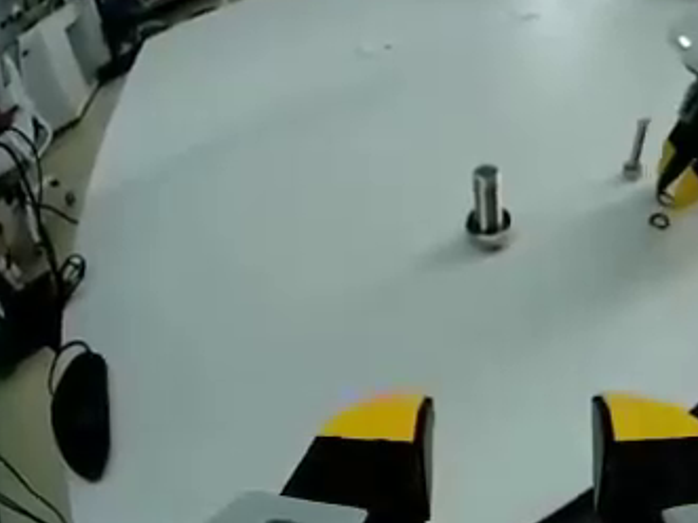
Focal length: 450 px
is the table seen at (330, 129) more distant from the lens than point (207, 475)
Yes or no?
Yes.

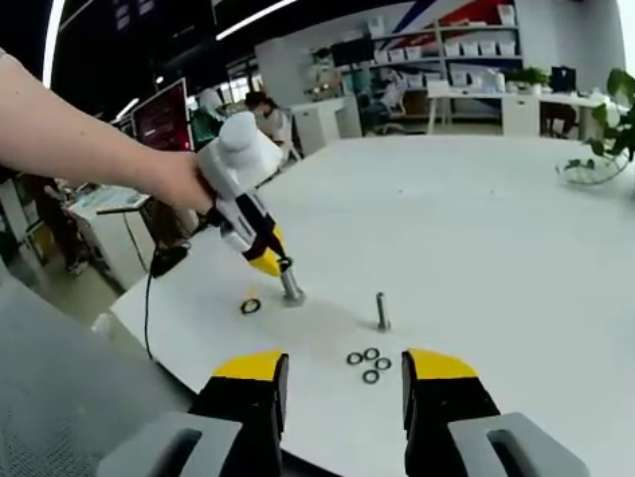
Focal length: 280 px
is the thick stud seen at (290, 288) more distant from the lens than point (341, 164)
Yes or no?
No.

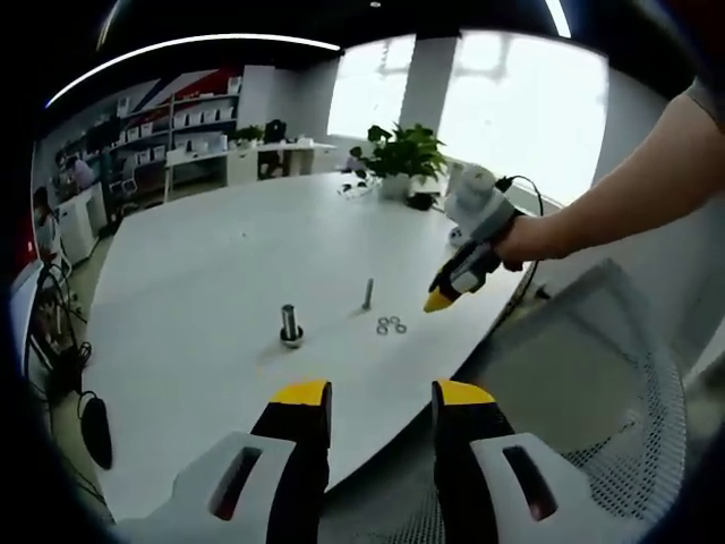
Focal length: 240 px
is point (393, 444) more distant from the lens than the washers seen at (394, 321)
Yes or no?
No.

